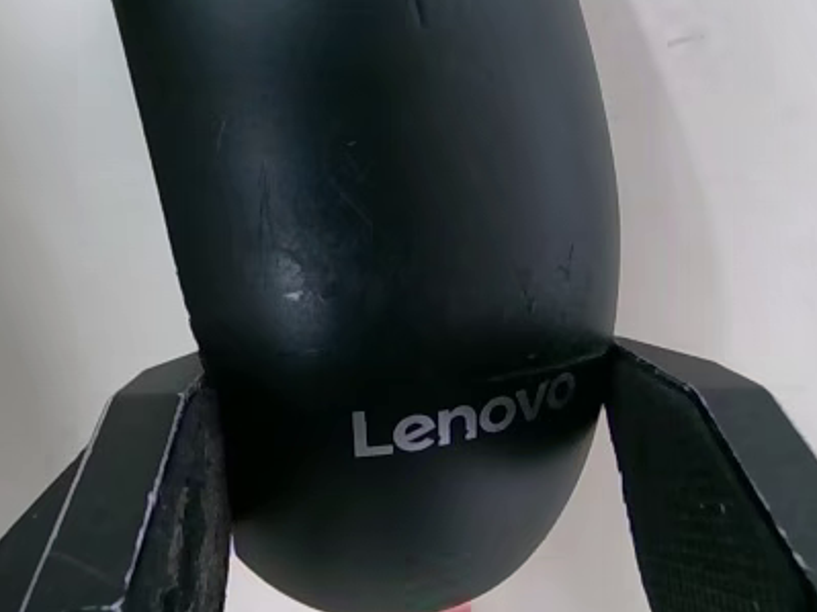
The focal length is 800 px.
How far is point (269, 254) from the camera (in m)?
0.080
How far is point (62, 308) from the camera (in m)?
0.132
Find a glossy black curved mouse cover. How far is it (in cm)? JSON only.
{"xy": [347, 5], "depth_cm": 7.9}
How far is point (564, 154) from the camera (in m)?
0.087
